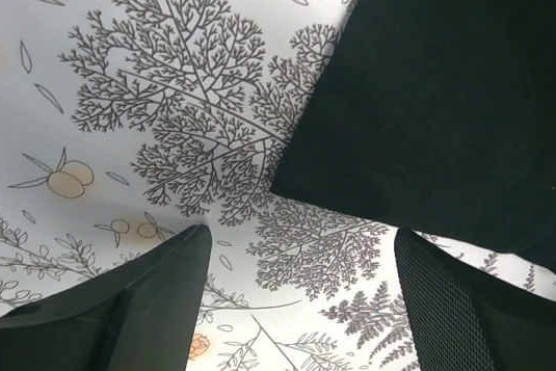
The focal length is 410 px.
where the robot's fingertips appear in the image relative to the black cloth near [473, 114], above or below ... below
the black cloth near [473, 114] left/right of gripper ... right
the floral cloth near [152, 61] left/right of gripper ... left
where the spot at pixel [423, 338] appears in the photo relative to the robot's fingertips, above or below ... below
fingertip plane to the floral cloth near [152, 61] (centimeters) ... 2.0
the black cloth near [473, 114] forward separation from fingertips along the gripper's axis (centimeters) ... 3.1
